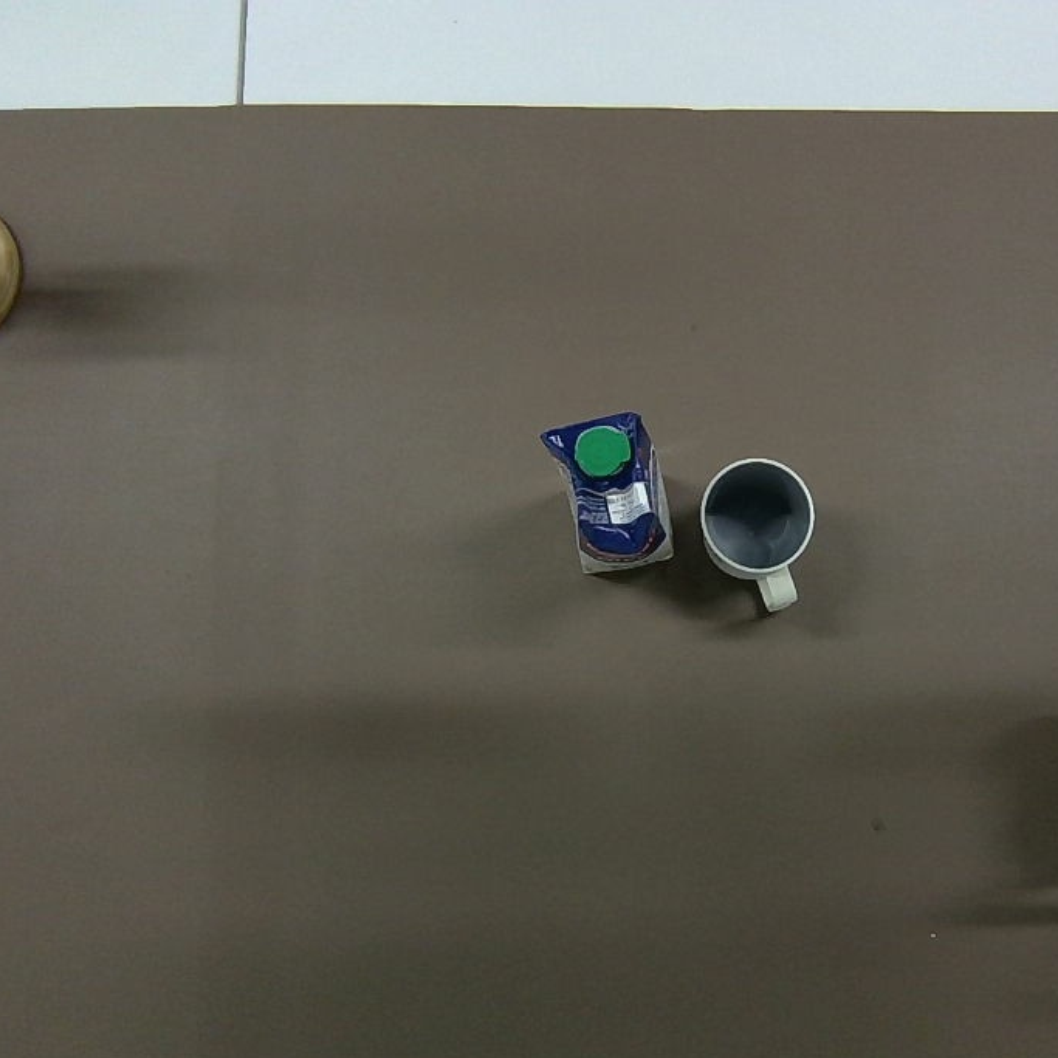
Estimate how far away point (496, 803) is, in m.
0.84
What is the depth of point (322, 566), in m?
0.85
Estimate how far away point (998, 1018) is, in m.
0.82
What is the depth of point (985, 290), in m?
0.88
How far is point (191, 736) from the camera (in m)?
0.84
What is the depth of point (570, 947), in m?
0.82
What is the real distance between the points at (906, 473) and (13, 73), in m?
0.84
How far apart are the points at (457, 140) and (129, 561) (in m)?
0.44
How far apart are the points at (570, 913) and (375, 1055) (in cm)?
18.3
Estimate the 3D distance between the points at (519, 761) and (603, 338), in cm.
35.1
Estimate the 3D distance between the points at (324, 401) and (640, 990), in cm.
53.5
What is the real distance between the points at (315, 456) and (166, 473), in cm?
11.8
